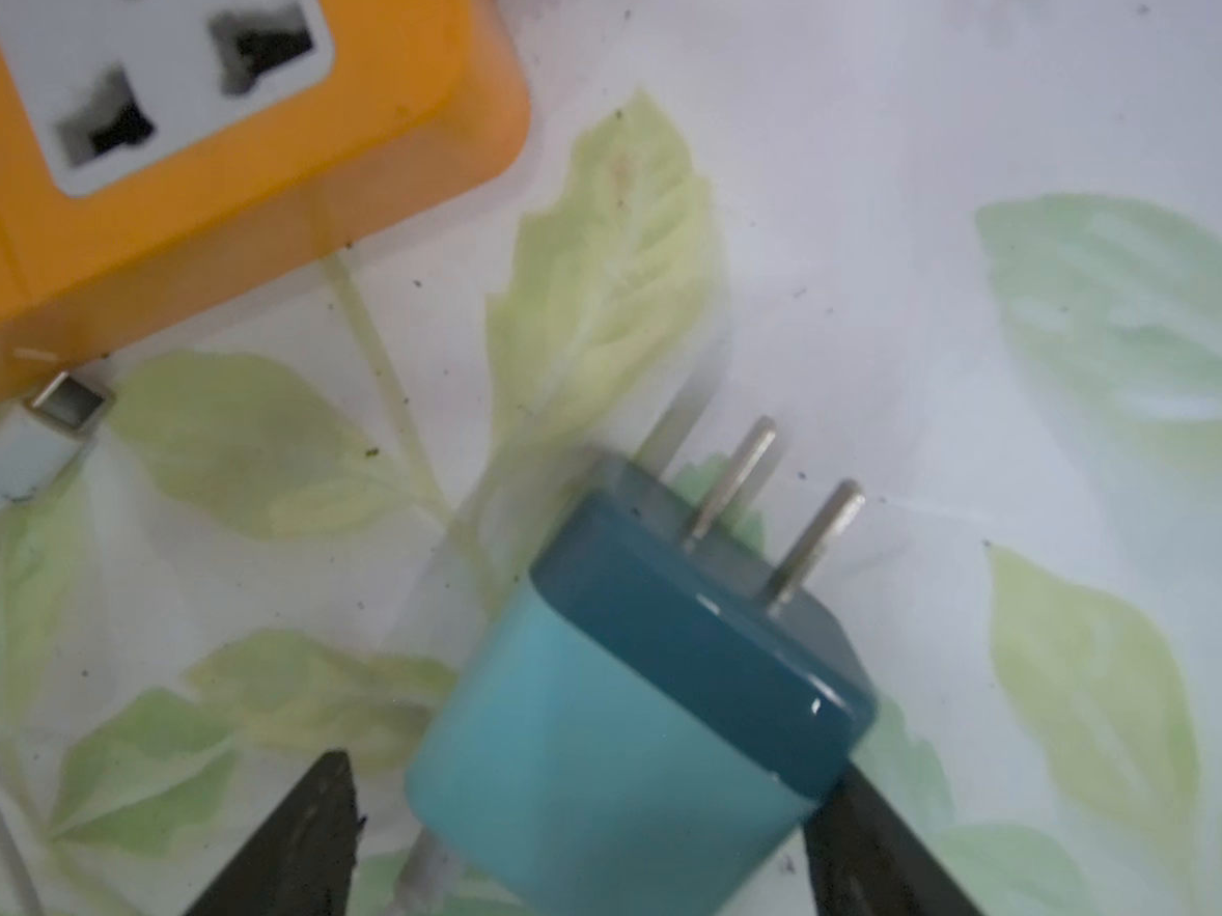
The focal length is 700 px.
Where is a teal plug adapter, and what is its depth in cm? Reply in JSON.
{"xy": [660, 710], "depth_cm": 8.1}
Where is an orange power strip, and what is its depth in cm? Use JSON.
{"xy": [73, 57], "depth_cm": 7.3}
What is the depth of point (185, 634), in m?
0.112
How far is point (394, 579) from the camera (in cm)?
10.8
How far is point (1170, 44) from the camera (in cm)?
9.0
